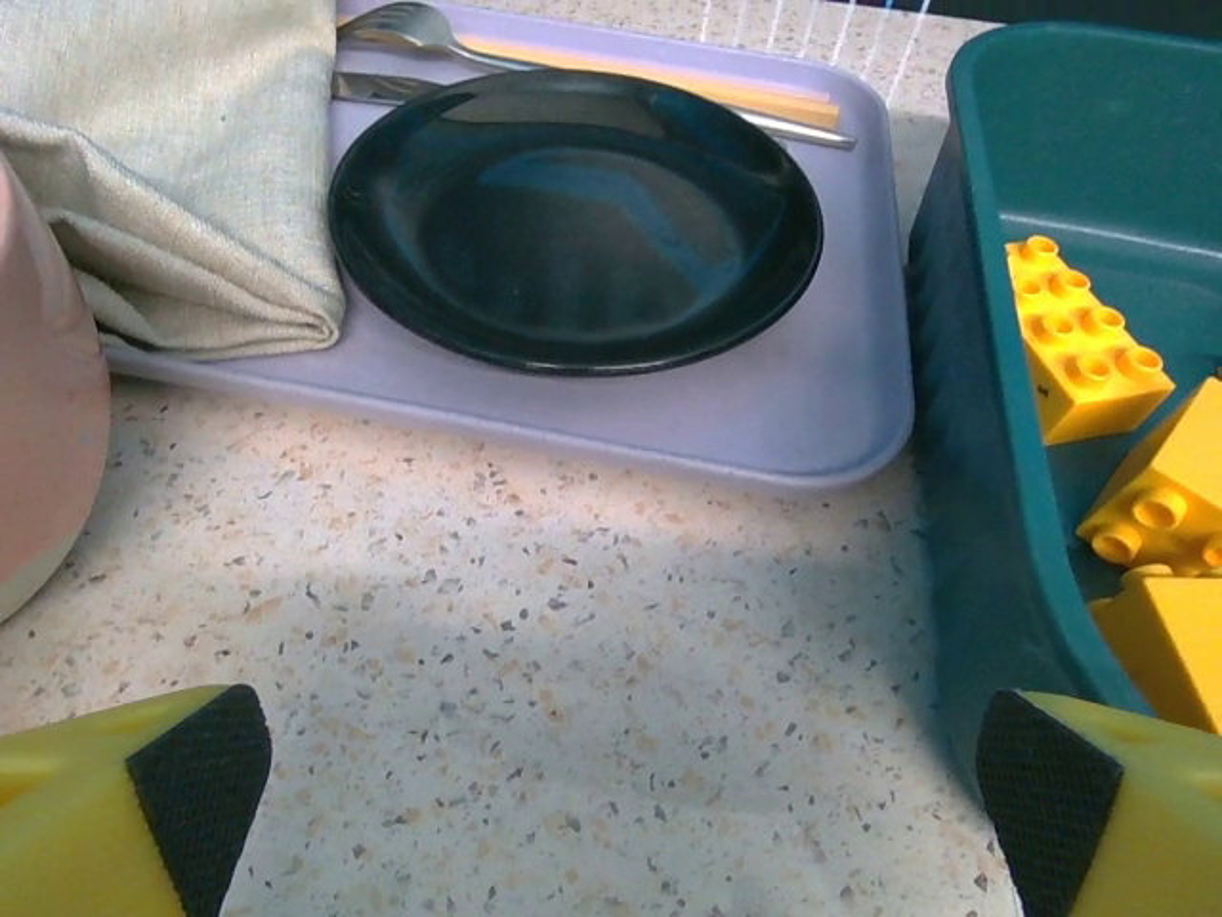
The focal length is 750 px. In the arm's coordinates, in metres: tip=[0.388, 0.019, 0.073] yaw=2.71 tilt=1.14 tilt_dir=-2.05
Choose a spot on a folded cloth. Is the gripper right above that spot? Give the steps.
Folded cloth: at (182, 163)
Spot straight below the gripper: (592, 836)
Gap right in the picture ≈ -0.135 m
Gap up in the picture ≈ 0.184 m
Picture right, in the arm's axes = (cos(yaw), sin(yaw)) = (cos(2.71), sin(2.71)) = (-0.908, 0.418)
Picture up, in the arm's axes = (-sin(yaw), cos(yaw)) = (-0.418, -0.908)
Move = gap right × picture right + gap up × picture up = -0.135 × (-0.908, 0.418) + 0.184 × (-0.418, -0.908) = (0.046, -0.224) m
Goal = tip + move = (0.388, 0.019) + (0.046, -0.224) = (0.434, -0.205) m
Length of the move = √(0.046² + (-0.224)²) = 0.229 m
Lined up (within 0.02 m)? 0.229 ≥ 0.02, so no
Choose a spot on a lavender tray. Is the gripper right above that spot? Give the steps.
Lavender tray: at (764, 411)
Spot straight below the gripper: (592, 836)
Gap right in the picture ≈ 0.045 m
Gap up in the picture ≈ 0.106 m
Picture right, in the arm's axes = (cos(yaw), sin(yaw)) = (cos(2.71), sin(2.71)) = (-0.908, 0.418)
Picture up, in the arm's axes = (-sin(yaw), cos(yaw)) = (-0.418, -0.908)
Move = gap right × picture right + gap up × picture up = 0.045 × (-0.908, 0.418) + 0.106 × (-0.418, -0.908) = (-0.085, -0.077) m
Goal = tip + move = (0.388, 0.019) + (-0.085, -0.077) = (0.303, -0.058) m
Length of the move = √((-0.085)² + (-0.077)²) = 0.115 m
Lined up (within 0.02 m)? 0.115 ≥ 0.02, so no
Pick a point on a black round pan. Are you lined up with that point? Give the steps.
Black round pan: at (573, 220)
Spot straight below the gripper: (592, 836)
Gap right in the picture ≈ -0.011 m
Gap up in the picture ≈ 0.177 m
Picture right, in the arm's axes = (cos(yaw), sin(yaw)) = (cos(2.71), sin(2.71)) = (-0.908, 0.418)
Picture up, in the arm's axes = (-sin(yaw), cos(yaw)) = (-0.418, -0.908)
Move = gap right × picture right + gap up × picture up = -0.011 × (-0.908, 0.418) + 0.177 × (-0.418, -0.908) = (-0.064, -0.165) m
Goal = tip + move = (0.388, 0.019) + (-0.064, -0.165) = (0.324, -0.146) m
Length of the move = √((-0.064)² + (-0.165)²) = 0.177 m
Lined up (within 0.02 m)? 0.177 ≥ 0.02, so no
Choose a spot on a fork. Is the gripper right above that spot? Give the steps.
Fork: at (411, 29)
Spot straight below the gripper: (592, 836)
Gap right in the picture ≈ -0.083 m
Gap up in the picture ≈ 0.293 m
Picture right, in the arm's axes = (cos(yaw), sin(yaw)) = (cos(2.71), sin(2.71)) = (-0.908, 0.418)
Picture up, in the arm's axes = (-sin(yaw), cos(yaw)) = (-0.418, -0.908)
Move = gap right × picture right + gap up × picture up = -0.083 × (-0.908, 0.418) + 0.293 × (-0.418, -0.908) = (-0.047, -0.301) m
Goal = tip + move = (0.388, 0.019) + (-0.047, -0.301) = (0.341, -0.282) m
Length of the move = √((-0.047)² + (-0.301)²) = 0.305 m
Lined up (within 0.02 m)? 0.305 ≥ 0.02, so no
